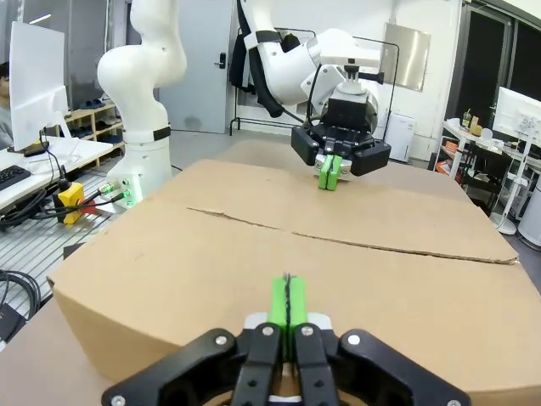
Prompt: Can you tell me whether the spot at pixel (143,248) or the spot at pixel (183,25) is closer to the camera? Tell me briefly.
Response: the spot at pixel (143,248)

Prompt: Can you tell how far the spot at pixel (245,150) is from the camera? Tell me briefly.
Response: Roughly 722 mm from the viewpoint.

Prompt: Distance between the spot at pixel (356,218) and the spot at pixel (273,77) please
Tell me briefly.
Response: I get 350 mm.

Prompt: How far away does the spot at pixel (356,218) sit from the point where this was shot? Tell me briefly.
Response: It's about 261 mm away.

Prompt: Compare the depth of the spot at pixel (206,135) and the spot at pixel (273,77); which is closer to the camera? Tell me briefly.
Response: The spot at pixel (273,77) is nearer the lens.

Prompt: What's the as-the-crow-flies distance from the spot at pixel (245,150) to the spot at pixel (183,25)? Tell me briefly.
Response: I get 3543 mm.

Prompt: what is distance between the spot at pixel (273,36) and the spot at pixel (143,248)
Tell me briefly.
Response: My estimate is 462 mm.

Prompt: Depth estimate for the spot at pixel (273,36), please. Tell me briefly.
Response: I'd estimate 493 mm.

